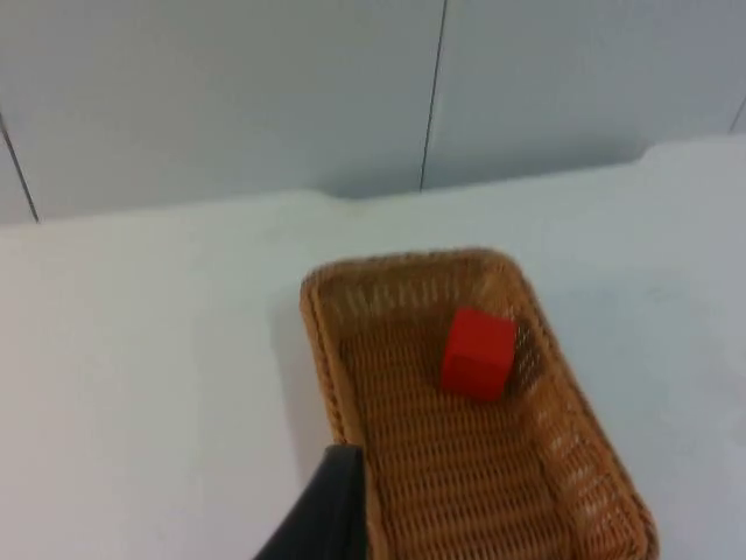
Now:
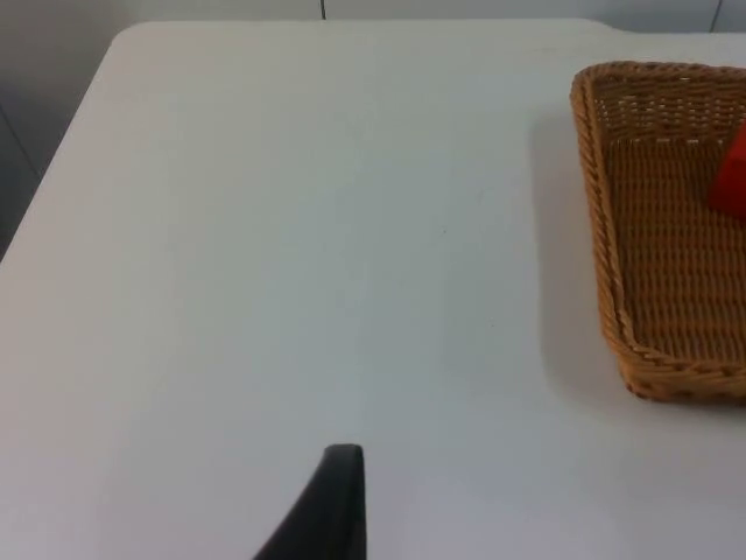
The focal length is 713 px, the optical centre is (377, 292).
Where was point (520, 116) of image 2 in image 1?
[259, 311]
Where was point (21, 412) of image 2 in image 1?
out of view
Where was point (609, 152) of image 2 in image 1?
[347, 344]
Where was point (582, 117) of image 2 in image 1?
[312, 326]
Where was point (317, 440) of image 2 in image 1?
out of view
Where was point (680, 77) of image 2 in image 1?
[396, 267]
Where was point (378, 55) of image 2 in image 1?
[102, 259]
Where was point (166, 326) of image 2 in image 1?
out of view
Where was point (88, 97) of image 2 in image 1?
out of view
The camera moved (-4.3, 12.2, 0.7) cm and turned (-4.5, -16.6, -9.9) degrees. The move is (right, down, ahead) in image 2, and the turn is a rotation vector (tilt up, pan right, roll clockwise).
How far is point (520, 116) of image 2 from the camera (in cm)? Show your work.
Same point in image 1: (259, 311)
Lens distortion: small
With the camera's turn undone = (259, 311) rotated by (4.5, 16.6, 9.9) degrees = (470, 252)
Shift in y = 252 - 116 = 136 px
Pixels from centre = 252 - 292 = -40 px
Depth = (focal length × move down - pixels from centre × move ahead) / shift = (713 × 12.2 - (-40) × 0.7) / 136 = (8698.6 - (-28)) / 136 = 8726.6 / 136 = 64.2 cm
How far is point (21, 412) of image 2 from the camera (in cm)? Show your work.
Same point in image 1: out of view, so can't triangulate
Depth by eye ≈ 44.7 cm
